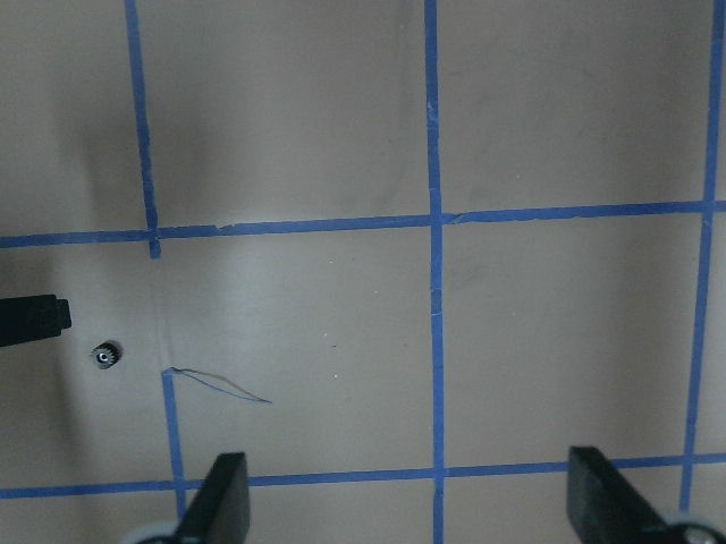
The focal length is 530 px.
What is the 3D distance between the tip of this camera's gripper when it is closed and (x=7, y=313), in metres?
0.27

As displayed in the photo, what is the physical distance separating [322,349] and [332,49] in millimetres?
257

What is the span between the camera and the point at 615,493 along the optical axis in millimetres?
119

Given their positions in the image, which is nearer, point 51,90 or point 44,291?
point 51,90

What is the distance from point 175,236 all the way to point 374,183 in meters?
0.18

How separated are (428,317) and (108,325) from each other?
0.29m

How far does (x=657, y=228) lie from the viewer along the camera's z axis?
0.46 m

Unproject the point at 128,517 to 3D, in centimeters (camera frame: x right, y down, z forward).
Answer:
(-22.7, 23.5, 50.4)

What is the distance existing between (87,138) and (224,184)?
0.12 meters

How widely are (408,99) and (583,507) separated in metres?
0.37

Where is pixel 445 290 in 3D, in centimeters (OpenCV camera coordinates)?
(7.1, 1.7, 46.9)

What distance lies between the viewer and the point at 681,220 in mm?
462

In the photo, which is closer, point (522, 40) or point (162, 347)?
point (522, 40)

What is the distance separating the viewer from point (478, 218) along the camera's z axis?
1.504 feet

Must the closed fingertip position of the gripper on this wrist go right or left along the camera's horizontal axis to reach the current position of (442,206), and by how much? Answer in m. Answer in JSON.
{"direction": "right", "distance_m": 0.055}

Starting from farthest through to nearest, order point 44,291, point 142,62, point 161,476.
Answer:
point 161,476, point 44,291, point 142,62

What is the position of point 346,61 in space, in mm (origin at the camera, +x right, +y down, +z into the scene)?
(-15, -173, 434)

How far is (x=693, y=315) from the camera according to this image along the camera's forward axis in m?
0.48

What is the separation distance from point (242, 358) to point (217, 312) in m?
0.05

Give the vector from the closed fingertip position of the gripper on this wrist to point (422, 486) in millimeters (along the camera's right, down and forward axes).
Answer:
(43, 147, 343)

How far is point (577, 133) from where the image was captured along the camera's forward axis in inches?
17.59

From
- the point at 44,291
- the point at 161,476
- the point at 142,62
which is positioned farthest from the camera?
the point at 161,476

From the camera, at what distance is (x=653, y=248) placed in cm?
46.6

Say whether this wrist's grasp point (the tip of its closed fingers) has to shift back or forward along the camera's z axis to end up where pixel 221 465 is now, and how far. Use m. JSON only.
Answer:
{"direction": "back", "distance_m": 0.024}

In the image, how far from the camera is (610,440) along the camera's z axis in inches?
19.58

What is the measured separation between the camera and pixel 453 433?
494 millimetres
